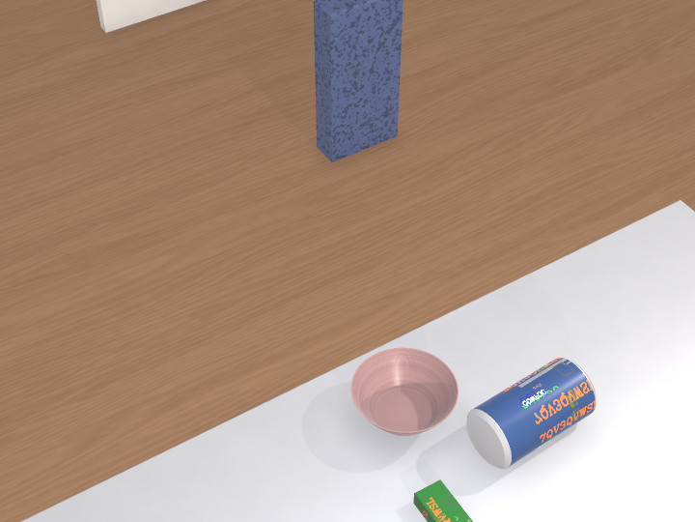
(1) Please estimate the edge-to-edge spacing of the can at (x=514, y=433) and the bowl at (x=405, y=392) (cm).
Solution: 1.5
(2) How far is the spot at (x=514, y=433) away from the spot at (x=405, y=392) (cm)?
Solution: 14.5
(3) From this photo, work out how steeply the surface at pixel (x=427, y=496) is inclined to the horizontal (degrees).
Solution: 0
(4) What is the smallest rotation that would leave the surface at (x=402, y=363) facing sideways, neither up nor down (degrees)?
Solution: 32
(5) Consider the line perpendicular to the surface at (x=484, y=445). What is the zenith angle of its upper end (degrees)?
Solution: 90
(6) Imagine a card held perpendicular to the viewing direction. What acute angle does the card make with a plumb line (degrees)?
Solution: 45
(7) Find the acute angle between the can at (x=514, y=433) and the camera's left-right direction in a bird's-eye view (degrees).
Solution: 36
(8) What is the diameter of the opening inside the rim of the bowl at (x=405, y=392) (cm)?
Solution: 10.7
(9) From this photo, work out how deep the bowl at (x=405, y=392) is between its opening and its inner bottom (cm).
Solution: 3.9
